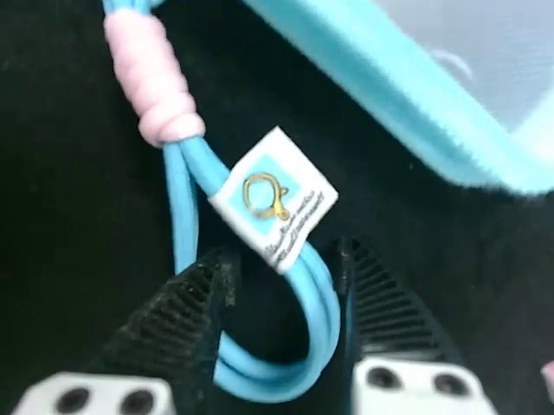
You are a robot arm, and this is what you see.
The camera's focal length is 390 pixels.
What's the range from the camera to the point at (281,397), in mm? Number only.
131
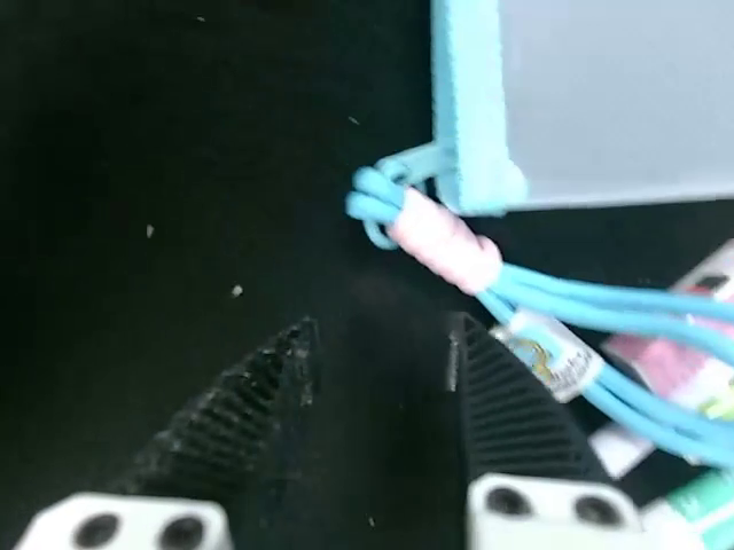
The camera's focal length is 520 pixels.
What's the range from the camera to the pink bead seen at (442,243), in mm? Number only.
142
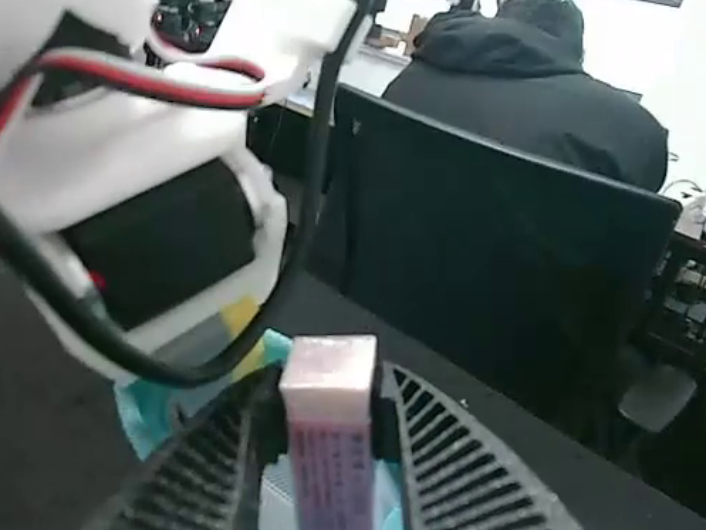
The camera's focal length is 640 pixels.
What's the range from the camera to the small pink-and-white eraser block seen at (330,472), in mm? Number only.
128
